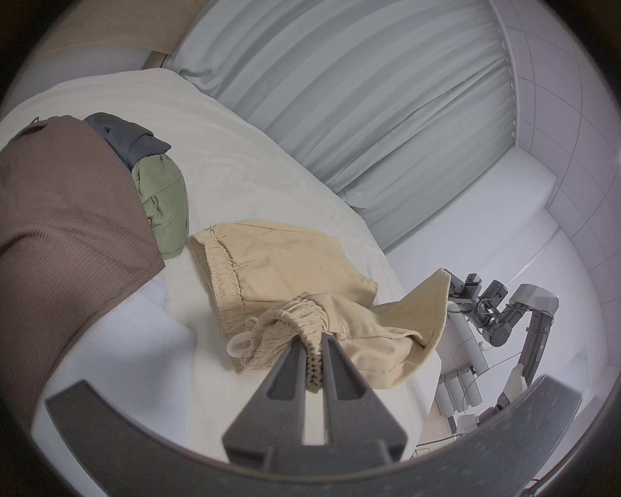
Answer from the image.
Q1. From the camera, how far is point x=414, y=182? Roughly is fine.
A1. Approximately 144 centimeters.

Q2. Less than 80 centimeters from the camera: is that where point x=342, y=159 is?
A2. No.

Q3. Depth of point x=253, y=231 from the viewer? Roughly is fine.
A3. Approximately 26 centimeters.

Q4. Which is the more distant of point x=292, y=139 and point x=380, y=257?
A4. Point x=380, y=257.

Q5. Less than 49 centimeters between the lens and point x=196, y=225?
A5. Yes.

Q6. How far into the scene is point x=206, y=257, counting from the camera? Roughly is fine.
A6. Approximately 17 centimeters.

